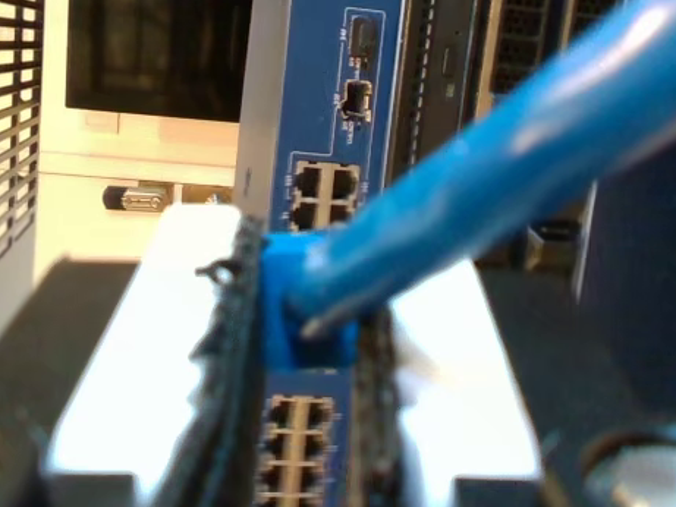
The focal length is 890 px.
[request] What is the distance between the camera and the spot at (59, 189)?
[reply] 251 centimetres
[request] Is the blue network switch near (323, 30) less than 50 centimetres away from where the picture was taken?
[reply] Yes
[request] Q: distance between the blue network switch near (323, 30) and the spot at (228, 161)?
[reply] 227 centimetres
